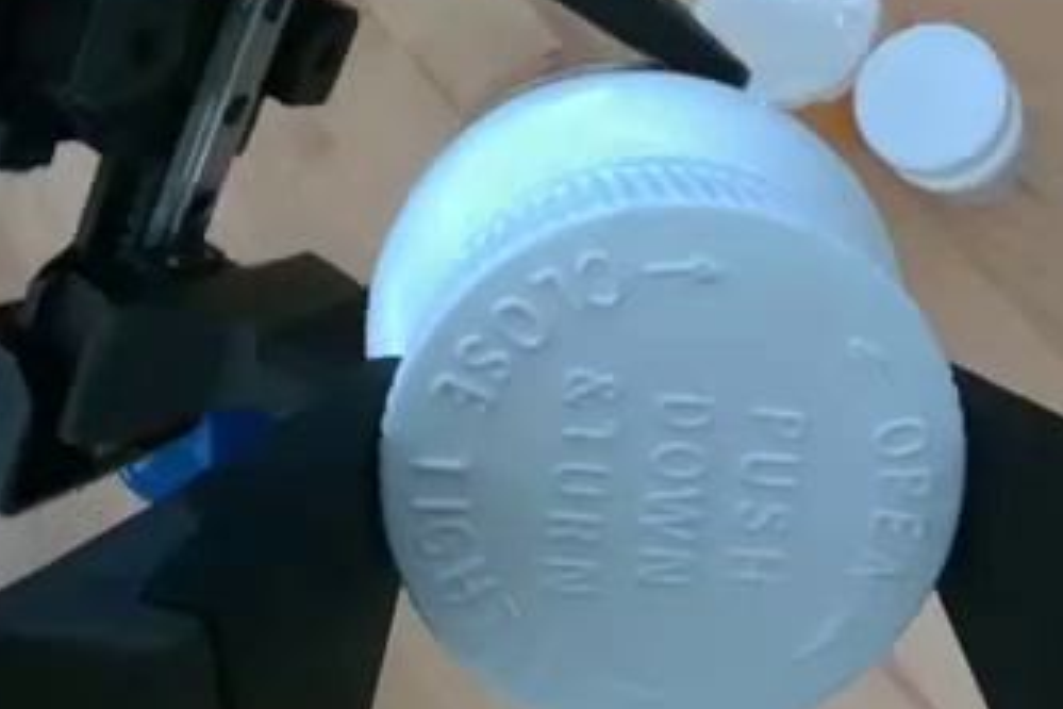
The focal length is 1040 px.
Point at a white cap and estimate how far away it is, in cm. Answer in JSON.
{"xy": [678, 448], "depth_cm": 8.7}
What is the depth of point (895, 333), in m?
0.09
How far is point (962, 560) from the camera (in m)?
0.09
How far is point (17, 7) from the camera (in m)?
0.16
